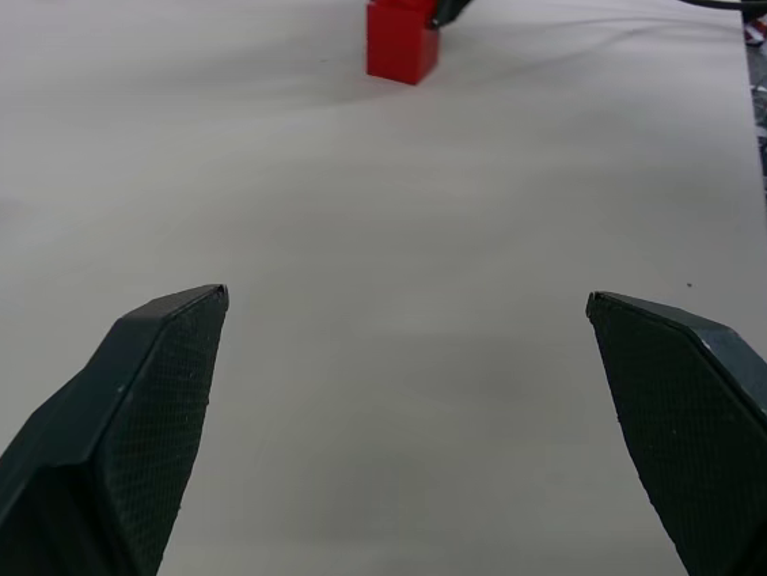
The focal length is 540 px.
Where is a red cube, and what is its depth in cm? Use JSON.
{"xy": [402, 37], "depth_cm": 27.6}
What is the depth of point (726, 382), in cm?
6.7
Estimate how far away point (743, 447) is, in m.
0.062
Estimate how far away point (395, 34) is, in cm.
27.6
